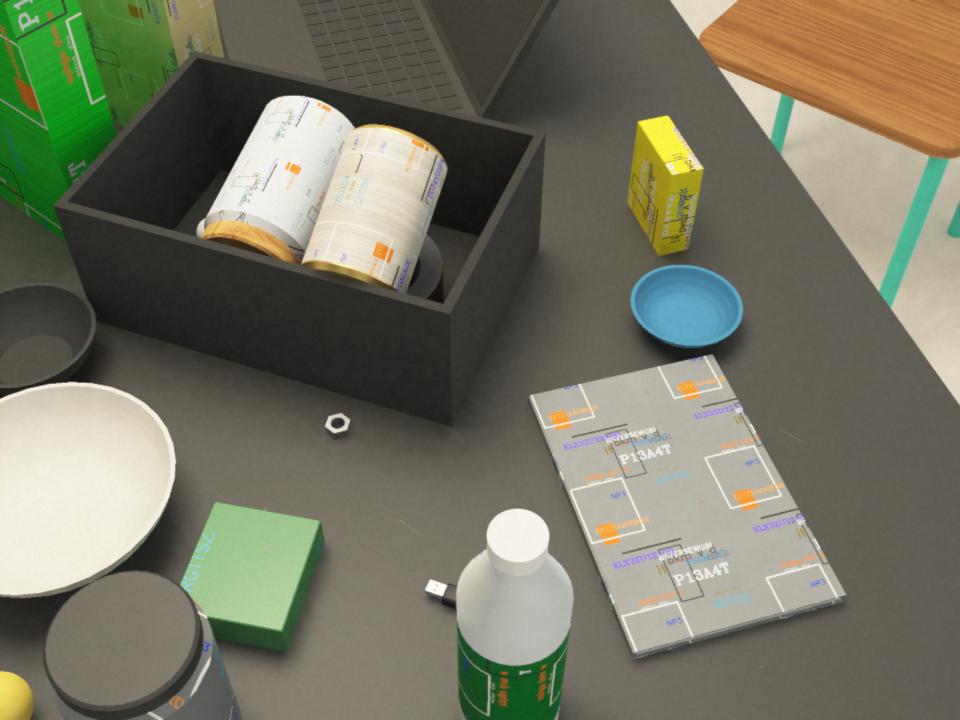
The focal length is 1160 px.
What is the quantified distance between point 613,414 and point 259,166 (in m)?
0.31

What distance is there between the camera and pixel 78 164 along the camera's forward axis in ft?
2.93

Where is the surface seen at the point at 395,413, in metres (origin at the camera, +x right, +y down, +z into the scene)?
(-0.062, 0.039, 0.853)

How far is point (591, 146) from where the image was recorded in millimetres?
1055

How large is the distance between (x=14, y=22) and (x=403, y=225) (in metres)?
0.30

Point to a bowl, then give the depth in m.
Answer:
(42, 335), 0.897 m

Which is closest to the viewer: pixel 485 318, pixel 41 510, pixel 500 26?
pixel 41 510

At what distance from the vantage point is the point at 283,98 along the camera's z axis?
867mm

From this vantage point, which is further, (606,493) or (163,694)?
(606,493)

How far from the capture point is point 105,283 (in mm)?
869

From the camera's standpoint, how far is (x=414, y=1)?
118.7 centimetres

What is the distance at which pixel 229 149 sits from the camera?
1.00 metres

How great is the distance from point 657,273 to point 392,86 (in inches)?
13.32

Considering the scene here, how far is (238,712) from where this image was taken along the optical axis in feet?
2.24

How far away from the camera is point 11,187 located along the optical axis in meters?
0.98

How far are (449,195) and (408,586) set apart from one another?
13.44 inches

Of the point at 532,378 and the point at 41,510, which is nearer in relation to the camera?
the point at 41,510

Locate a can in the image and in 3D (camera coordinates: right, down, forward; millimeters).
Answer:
(377, 208), at (-68, -101, 776)

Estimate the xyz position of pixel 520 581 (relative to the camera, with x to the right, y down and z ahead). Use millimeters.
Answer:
(20, 109, 571)
